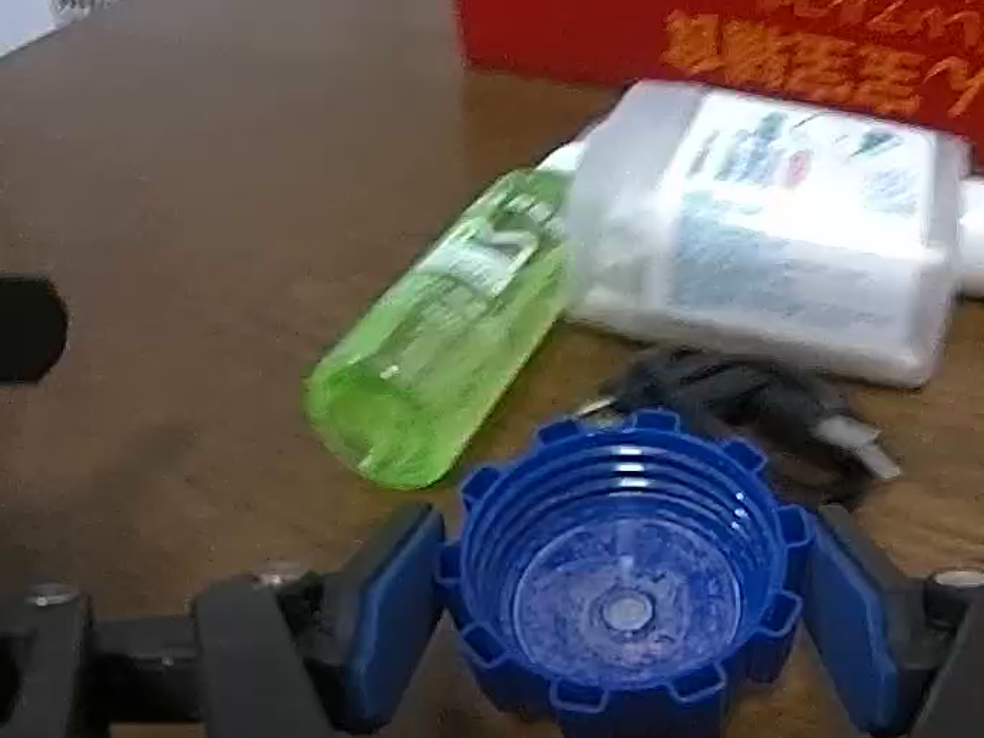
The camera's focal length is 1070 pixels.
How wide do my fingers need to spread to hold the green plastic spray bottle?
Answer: 0.032 metres
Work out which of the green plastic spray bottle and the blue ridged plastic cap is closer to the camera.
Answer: the blue ridged plastic cap
